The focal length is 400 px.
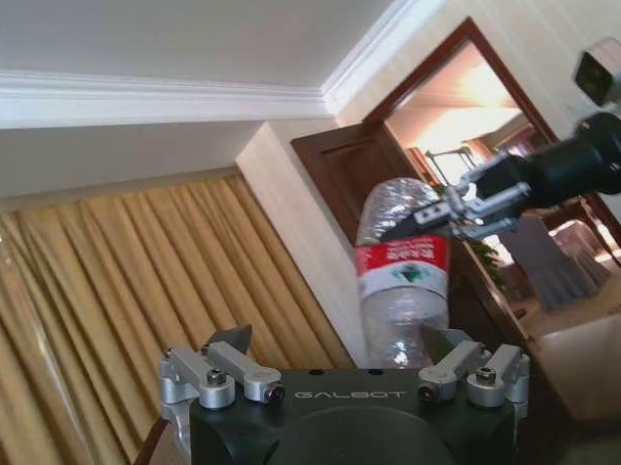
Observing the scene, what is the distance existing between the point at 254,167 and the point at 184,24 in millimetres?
1034

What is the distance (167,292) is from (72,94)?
1.240 meters

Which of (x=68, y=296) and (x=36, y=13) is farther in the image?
(x=68, y=296)

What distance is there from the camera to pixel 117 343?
220.6cm

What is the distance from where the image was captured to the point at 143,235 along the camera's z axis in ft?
8.596

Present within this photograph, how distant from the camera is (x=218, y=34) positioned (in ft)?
6.721

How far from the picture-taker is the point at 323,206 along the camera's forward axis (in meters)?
2.410

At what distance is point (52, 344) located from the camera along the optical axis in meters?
1.994

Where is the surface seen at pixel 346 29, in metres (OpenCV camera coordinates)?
(0.227, -1.285, 2.558)

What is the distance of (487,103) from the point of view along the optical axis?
2641 mm

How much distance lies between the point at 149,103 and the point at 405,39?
1.711 meters

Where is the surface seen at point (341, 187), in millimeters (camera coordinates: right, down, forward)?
(184, -268, 2417)

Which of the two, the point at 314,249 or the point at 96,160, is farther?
the point at 314,249

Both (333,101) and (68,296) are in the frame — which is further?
(333,101)

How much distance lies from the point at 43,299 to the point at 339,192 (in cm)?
167.9

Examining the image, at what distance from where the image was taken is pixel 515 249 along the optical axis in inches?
104.83

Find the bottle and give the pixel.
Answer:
(402, 287)

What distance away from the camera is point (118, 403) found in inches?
81.21
